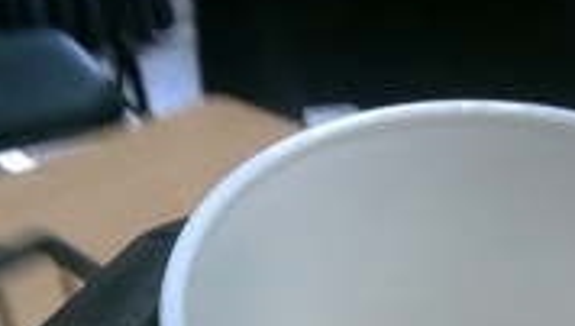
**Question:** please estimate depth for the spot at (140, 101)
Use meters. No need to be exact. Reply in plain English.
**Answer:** It's 1.10 m away.

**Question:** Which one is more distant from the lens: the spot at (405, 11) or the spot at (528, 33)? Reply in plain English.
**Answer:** the spot at (405, 11)

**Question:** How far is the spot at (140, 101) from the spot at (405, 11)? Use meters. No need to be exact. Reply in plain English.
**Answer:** My estimate is 0.56 m.

